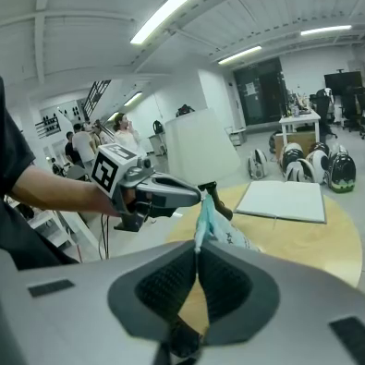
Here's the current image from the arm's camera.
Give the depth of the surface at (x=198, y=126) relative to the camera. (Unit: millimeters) 313 mm.
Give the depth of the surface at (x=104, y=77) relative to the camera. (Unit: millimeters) 2447 mm.
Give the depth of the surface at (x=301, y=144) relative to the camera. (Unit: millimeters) 1707 mm.
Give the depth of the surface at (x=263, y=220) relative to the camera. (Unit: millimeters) 406 mm.
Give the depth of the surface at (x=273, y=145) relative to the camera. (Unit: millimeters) 2555 mm.
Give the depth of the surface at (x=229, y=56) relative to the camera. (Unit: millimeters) 2907 mm.
